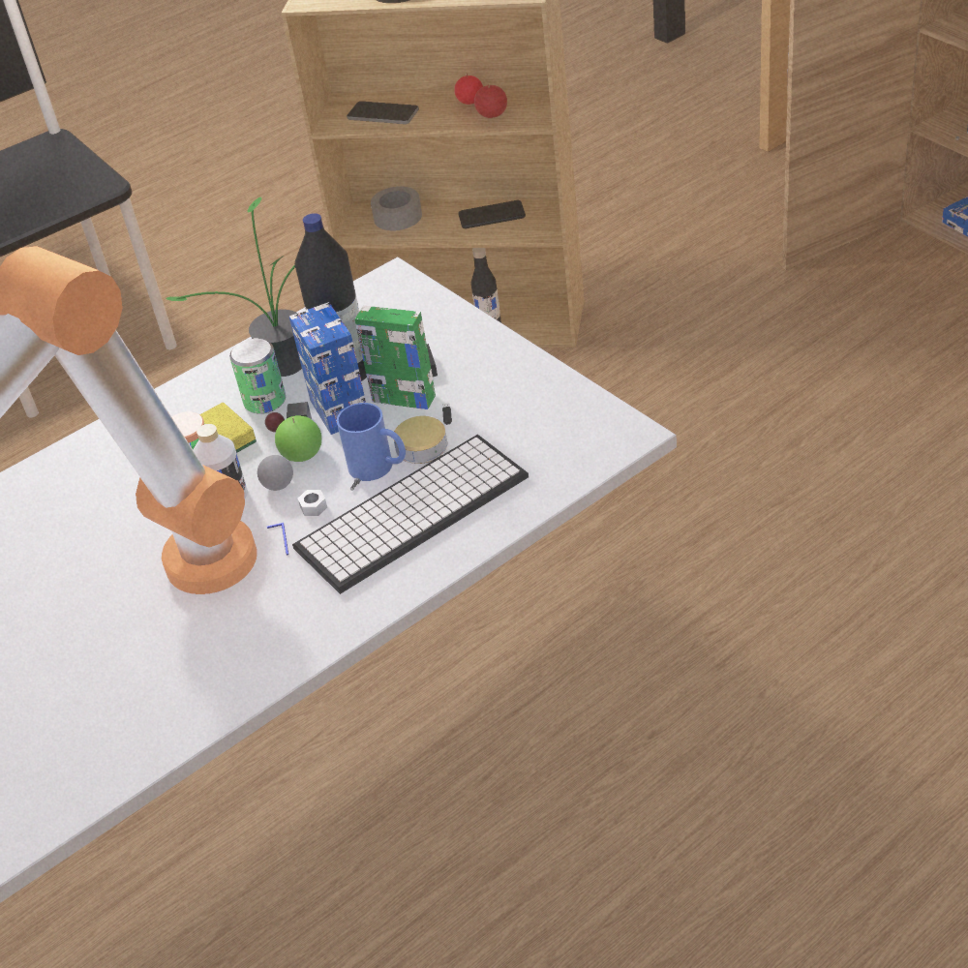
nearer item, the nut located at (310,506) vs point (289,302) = The nut located at (310,506).
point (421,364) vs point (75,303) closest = Point (75,303).
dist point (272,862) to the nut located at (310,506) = 0.68 m.
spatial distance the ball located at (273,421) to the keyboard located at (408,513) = 0.33 m.
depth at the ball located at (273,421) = 2.42 m.
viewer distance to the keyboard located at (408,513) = 2.24 m.
